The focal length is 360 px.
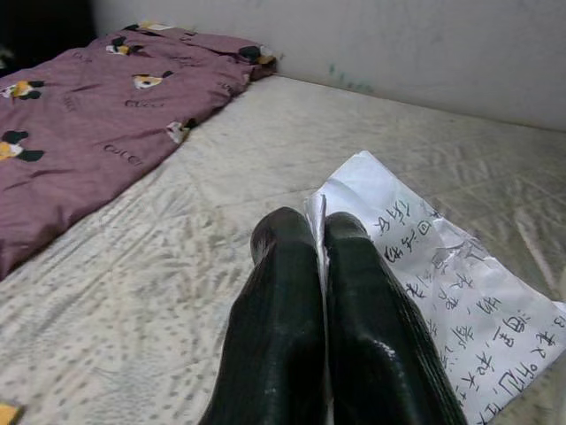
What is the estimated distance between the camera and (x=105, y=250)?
1.897ft

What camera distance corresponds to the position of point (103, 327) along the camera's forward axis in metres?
0.47

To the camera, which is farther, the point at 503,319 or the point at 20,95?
the point at 20,95

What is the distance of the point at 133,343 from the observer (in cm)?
45.8

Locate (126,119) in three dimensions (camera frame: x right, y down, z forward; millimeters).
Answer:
(-378, -219, 879)

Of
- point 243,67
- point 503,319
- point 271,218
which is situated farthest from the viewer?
point 243,67

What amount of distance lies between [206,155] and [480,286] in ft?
2.50

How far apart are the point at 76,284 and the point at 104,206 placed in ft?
0.60

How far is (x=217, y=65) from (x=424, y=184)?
75.7cm

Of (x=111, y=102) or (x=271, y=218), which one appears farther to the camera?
(x=111, y=102)

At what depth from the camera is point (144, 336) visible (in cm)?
46.7

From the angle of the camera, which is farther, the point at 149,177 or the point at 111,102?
the point at 111,102

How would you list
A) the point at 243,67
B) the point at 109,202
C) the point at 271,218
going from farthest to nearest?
the point at 243,67
the point at 109,202
the point at 271,218

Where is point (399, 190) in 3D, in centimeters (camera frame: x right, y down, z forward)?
(3.9, -0.6, 12.0)

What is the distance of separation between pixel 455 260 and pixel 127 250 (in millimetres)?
552

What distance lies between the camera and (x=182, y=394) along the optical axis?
41.5cm

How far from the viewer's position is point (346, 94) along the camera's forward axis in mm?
1203

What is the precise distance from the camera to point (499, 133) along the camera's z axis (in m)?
1.06

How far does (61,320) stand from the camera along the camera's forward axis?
47.5 cm

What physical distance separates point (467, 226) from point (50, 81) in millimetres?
1135

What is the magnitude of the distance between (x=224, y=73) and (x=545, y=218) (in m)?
0.94

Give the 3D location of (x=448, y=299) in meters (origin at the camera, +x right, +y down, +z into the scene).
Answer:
(0.056, 0.030, 0.120)

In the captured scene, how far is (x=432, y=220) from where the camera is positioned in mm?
123
